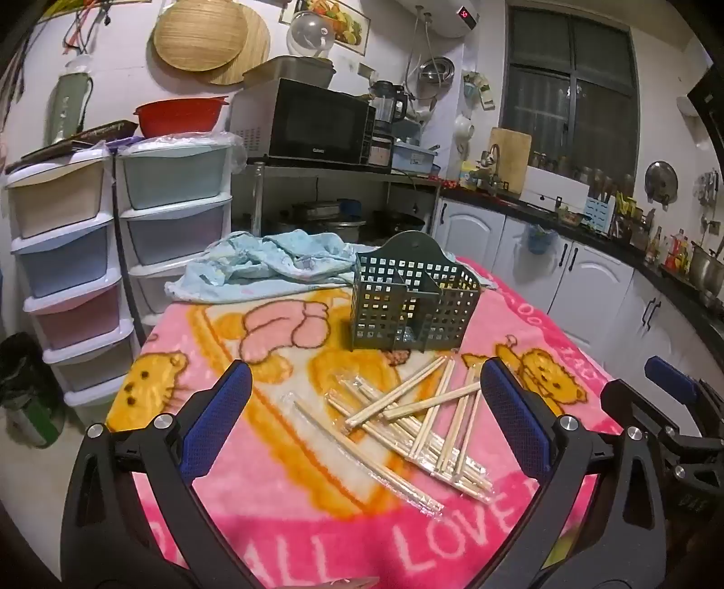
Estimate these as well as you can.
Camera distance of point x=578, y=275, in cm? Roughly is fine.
about 116 centimetres

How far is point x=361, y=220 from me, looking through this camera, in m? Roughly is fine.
about 1.15 metres

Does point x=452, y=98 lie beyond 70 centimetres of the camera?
yes

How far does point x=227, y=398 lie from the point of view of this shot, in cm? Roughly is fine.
about 9 centimetres

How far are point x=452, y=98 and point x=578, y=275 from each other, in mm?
about 1422 millimetres

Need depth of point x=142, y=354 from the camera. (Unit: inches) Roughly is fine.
about 12 inches

